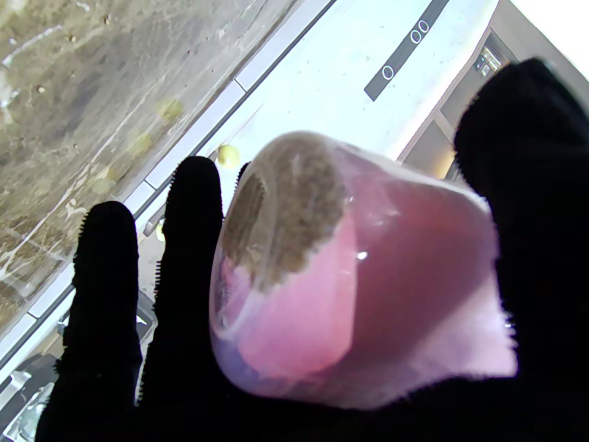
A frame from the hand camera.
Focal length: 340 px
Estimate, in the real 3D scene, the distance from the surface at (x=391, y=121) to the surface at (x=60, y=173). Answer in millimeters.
668 mm
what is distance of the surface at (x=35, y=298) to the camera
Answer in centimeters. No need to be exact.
37 cm
